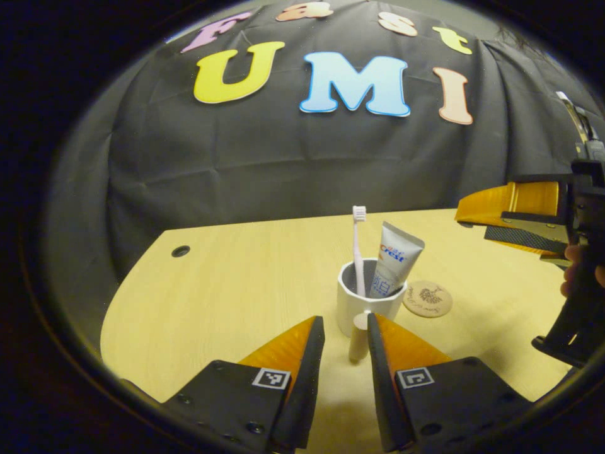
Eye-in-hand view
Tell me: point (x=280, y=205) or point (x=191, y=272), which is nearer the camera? point (x=191, y=272)
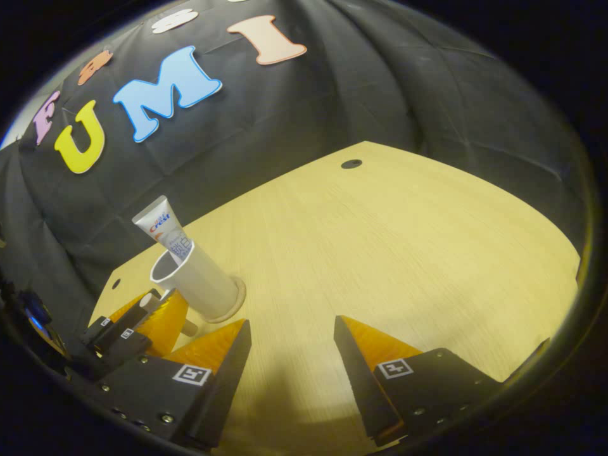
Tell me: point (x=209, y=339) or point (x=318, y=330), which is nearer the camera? point (x=209, y=339)
